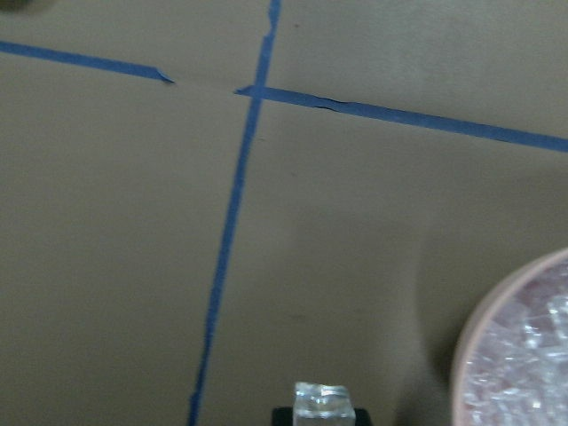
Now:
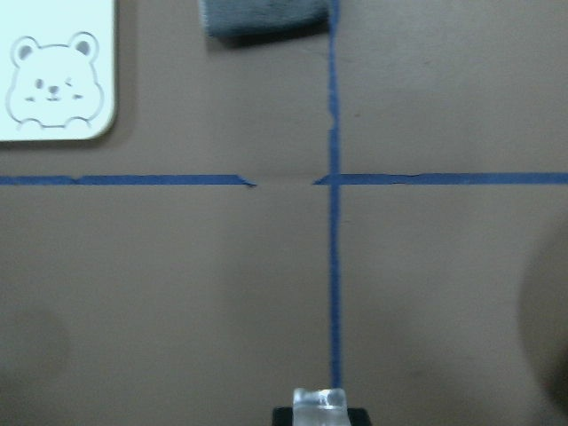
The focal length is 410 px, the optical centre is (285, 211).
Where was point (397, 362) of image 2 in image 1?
[282, 302]
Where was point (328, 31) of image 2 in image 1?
out of view
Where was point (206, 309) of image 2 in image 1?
[92, 208]
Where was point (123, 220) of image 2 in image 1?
[25, 95]
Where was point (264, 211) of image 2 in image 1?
[177, 113]
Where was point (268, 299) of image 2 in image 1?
[160, 209]
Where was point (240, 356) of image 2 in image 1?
[117, 266]
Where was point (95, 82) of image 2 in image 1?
out of view
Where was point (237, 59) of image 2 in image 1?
out of view
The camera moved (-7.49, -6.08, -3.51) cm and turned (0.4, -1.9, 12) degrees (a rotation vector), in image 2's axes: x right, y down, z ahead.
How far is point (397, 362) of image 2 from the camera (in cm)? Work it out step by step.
Match in image 1: (282, 302)
Lens distortion: small
Corrected for the turn = (282, 302) rotated by (-0.4, 1.9, -12) degrees = (315, 302)
Shift in x = 315 - 397 = -82 px
Pixels from centre = 315 - 285 = 30 px
Depth = (focal length * move right - pixels from centre * move ahead) / shift = (410 * (-7.49) - 30 * (-3.51)) / (-82) = (-3070.9 - (-105.3)) / (-82) = -2965.6 / (-82) = 36.2 cm
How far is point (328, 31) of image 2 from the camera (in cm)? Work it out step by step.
Match in image 1: out of view, so can't triangulate
Depth: about 37.0 cm
